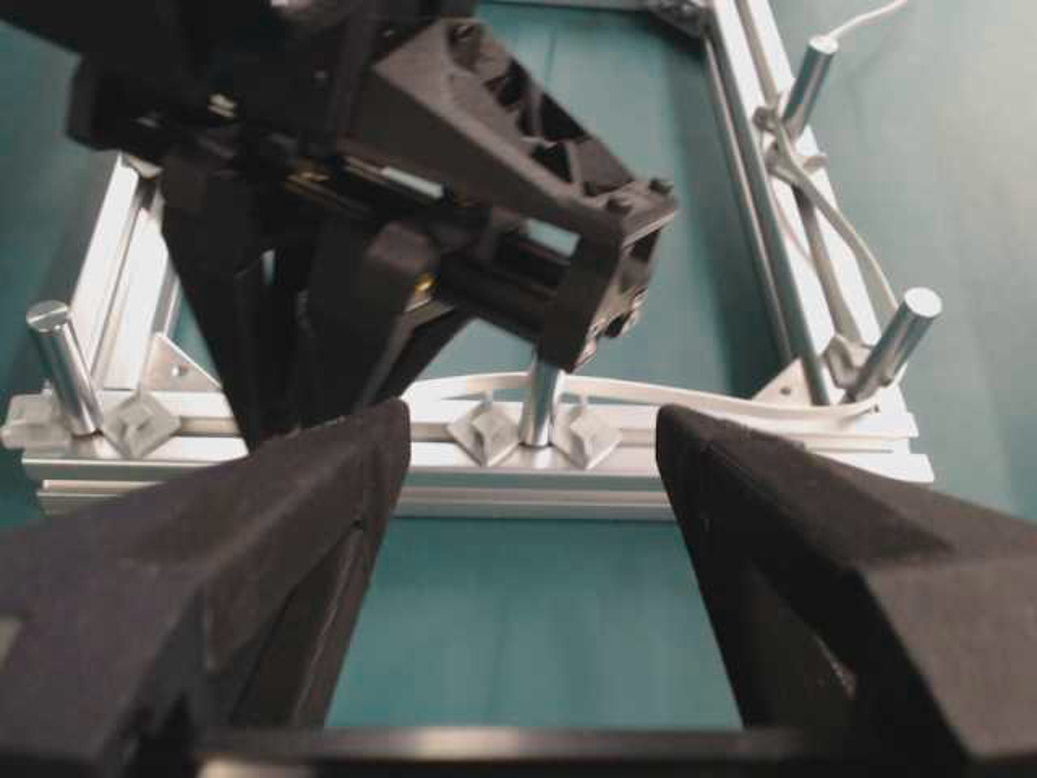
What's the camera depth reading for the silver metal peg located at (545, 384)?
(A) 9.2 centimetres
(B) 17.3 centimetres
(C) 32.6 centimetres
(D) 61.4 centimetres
(C)
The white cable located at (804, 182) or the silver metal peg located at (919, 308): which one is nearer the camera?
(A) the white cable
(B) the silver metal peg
(B)
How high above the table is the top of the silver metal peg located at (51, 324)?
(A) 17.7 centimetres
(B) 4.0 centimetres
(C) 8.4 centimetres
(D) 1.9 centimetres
(C)
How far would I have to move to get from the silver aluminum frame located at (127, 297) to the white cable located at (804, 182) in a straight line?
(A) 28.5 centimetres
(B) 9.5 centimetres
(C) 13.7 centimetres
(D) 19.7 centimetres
(A)
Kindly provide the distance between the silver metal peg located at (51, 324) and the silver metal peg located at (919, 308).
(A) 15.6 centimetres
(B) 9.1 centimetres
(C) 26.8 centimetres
(C)
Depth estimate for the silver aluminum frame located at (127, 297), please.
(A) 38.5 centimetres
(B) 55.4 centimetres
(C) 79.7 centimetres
(A)
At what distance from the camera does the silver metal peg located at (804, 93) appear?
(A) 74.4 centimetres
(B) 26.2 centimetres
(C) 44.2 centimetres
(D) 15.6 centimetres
(C)
